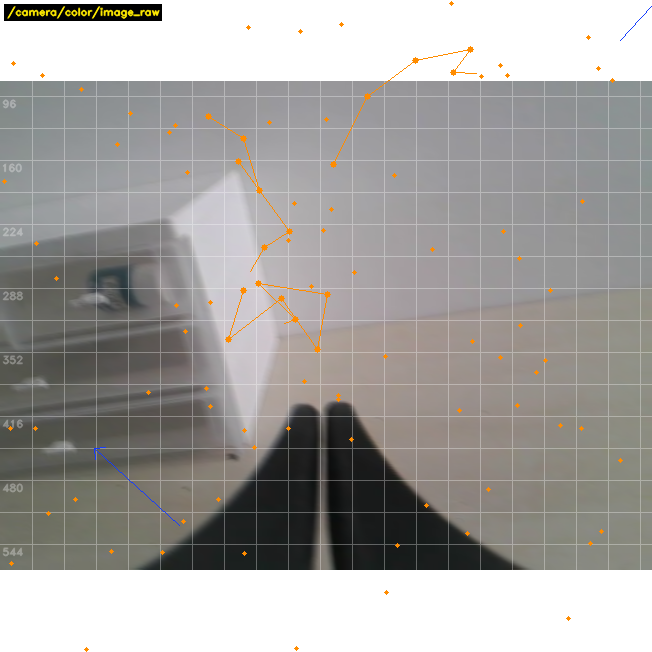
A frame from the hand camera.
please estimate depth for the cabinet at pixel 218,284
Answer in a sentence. The camera sees the cabinet at pixel 218,284 at a depth of 473 millimetres.
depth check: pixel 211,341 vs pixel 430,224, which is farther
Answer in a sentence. Of pixel 211,341 and pixel 430,224, the one farther from the camera is pixel 430,224.
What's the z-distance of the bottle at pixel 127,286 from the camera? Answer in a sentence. The range from the camera to the bottle at pixel 127,286 is 423 millimetres.
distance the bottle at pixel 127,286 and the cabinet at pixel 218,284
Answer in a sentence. The distance of the bottle at pixel 127,286 from the cabinet at pixel 218,284 is about 82 millimetres.
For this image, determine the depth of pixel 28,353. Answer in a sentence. The distance from the camera to pixel 28,353 comes out to 462 millimetres.
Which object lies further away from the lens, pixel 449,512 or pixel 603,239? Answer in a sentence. Between pixel 603,239 and pixel 449,512, the one that lies farther from the camera is pixel 603,239.
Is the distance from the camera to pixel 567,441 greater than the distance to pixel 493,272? No
